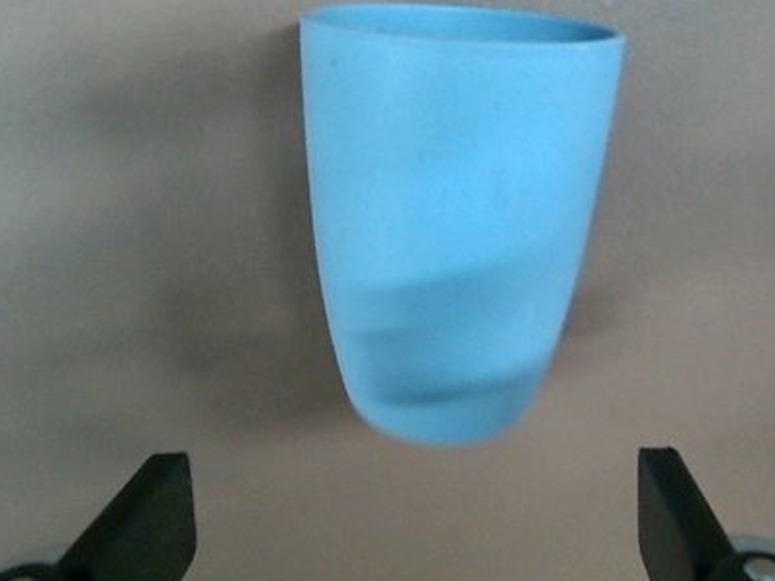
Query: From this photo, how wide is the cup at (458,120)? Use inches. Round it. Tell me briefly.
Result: Maybe 3 inches.
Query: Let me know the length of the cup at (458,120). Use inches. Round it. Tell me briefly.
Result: Approximately 4 inches.
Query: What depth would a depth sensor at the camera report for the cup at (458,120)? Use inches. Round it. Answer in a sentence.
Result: The cup at (458,120) sits about 6 inches away.
